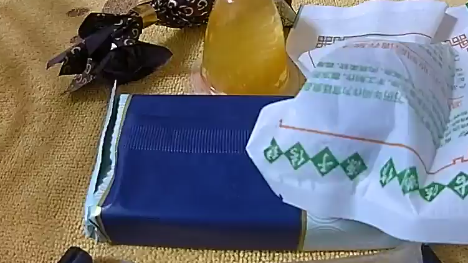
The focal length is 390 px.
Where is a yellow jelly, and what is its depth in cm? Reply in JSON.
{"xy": [243, 58], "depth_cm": 13.8}
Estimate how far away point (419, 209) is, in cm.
7.1
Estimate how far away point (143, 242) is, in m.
0.114
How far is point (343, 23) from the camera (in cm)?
14.3
